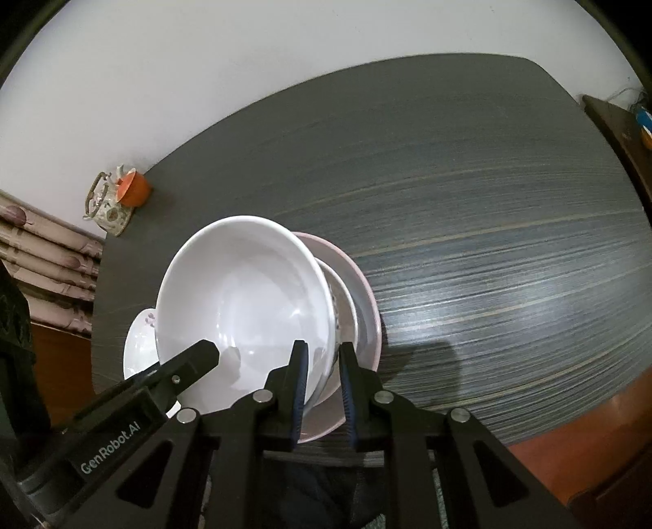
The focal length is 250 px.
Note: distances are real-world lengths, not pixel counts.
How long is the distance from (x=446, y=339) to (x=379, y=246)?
93mm

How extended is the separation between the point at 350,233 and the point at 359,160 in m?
0.088

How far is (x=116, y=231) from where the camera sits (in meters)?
0.421

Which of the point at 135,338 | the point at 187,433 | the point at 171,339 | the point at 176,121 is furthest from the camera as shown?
the point at 176,121

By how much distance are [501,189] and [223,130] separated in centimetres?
44.2

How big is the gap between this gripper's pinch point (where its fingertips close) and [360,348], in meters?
0.033

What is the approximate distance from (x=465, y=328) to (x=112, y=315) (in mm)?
560

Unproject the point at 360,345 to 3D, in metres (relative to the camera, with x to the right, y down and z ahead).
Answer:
(0.022, 0.042, 0.154)

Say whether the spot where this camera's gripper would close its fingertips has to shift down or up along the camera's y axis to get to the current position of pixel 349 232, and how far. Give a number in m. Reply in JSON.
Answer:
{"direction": "up", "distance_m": 0.078}

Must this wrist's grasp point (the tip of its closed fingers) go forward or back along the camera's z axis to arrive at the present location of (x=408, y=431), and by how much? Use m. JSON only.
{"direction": "back", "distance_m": 0.071}

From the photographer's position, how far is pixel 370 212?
220 mm

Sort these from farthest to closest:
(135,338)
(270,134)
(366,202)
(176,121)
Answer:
(176,121)
(270,134)
(135,338)
(366,202)

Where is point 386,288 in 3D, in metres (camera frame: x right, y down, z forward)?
(0.048, 0.008, 0.197)

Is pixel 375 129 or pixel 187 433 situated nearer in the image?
pixel 187 433

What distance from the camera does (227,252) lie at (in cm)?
14.5

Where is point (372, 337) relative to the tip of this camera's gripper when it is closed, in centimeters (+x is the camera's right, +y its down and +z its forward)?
(2.8, 0.0, 2.3)

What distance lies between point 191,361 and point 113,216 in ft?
1.656

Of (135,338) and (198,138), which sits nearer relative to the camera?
(135,338)

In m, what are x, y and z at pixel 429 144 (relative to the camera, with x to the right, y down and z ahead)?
(0.107, -0.139, 0.218)

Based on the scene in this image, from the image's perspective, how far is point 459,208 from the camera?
190 millimetres

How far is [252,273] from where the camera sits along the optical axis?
153 millimetres

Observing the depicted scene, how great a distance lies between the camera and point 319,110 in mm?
295

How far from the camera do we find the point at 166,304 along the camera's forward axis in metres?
0.142

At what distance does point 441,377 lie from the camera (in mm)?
161

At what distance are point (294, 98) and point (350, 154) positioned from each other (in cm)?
19.0

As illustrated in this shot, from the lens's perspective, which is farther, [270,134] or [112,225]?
[112,225]

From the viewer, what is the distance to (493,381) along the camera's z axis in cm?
14.5
